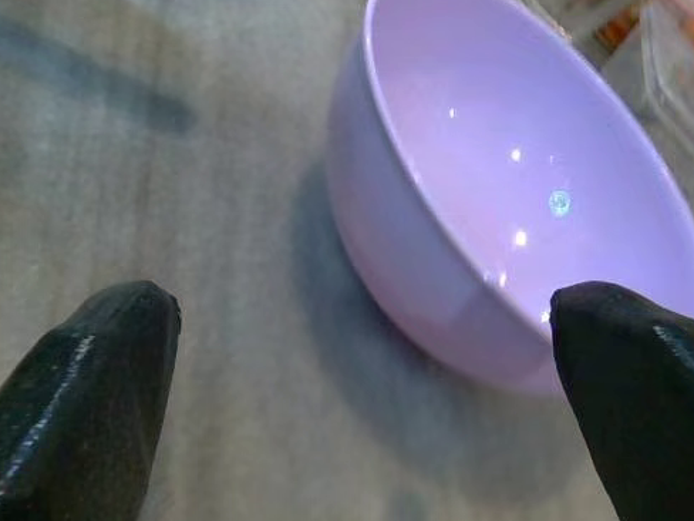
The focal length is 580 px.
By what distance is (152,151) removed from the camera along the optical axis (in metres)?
0.16

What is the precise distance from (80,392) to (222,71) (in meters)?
0.15

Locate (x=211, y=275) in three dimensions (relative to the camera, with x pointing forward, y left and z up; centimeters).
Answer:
(15.2, 3.6, -0.4)

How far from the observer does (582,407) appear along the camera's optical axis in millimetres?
89

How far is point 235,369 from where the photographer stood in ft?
0.47

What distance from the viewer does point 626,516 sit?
3.01 inches

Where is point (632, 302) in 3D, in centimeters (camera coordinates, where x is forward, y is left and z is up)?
(8.1, -4.1, -0.6)

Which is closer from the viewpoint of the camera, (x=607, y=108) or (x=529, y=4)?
(x=607, y=108)

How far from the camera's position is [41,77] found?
15.3 centimetres

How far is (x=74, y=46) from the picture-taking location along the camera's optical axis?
16.3cm

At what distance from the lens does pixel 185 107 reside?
17.5 centimetres

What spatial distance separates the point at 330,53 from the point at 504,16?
68 millimetres

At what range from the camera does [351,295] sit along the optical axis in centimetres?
17.5

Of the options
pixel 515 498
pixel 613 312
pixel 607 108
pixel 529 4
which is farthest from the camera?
pixel 529 4

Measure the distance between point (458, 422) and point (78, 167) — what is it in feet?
0.42

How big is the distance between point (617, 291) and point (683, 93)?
0.966ft

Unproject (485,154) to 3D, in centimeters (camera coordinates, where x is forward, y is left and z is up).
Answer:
(22.1, -5.3, 4.1)

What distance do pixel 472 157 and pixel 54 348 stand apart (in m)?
0.18

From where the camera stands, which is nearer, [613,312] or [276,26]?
[613,312]

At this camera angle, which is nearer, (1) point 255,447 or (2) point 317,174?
(1) point 255,447

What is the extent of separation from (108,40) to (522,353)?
14.5cm

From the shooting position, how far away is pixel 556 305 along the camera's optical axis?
9.6 centimetres

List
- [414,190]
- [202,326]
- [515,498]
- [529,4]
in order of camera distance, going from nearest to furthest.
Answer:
[414,190]
[202,326]
[515,498]
[529,4]
